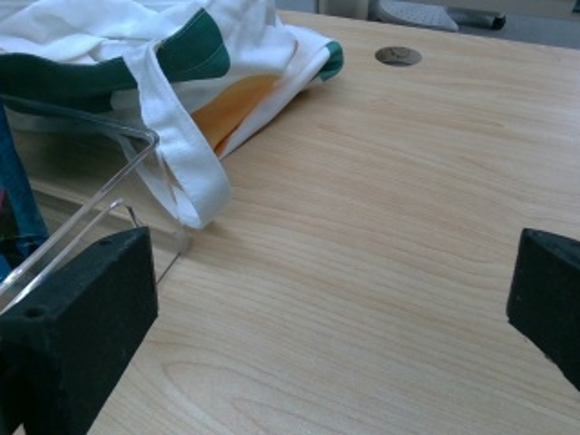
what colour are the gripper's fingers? the gripper's fingers are black.
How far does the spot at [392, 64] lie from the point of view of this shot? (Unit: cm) 41.0
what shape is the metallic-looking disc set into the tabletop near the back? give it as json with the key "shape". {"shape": "round"}
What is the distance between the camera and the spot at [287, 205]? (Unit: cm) 26.7
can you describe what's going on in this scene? a gripper is held over a light wood tabletop, with an empty stretch of surface between its two fingers. on the left there's a clear plastic holder, and behind it a bundle of fabric with a strap hanging down.
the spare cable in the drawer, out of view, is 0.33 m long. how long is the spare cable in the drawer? 0.33 m long
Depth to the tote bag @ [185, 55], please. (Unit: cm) 22.9
